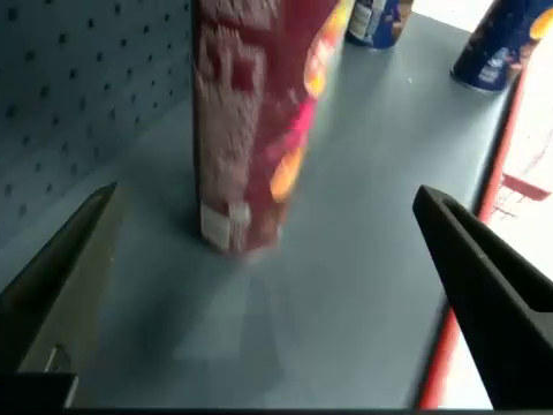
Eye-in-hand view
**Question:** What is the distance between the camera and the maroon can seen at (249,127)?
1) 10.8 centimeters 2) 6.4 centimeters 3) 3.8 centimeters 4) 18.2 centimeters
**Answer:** 4

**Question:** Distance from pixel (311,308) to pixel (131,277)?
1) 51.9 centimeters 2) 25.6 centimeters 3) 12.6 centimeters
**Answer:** 3

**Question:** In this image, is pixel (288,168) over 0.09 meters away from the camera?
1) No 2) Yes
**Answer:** 2

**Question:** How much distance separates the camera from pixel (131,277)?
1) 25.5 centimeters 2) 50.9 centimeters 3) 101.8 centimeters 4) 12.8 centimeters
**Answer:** 1

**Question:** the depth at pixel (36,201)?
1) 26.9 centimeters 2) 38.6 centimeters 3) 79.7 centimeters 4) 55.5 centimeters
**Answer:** 1

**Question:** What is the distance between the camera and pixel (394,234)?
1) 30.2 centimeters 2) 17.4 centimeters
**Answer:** 1

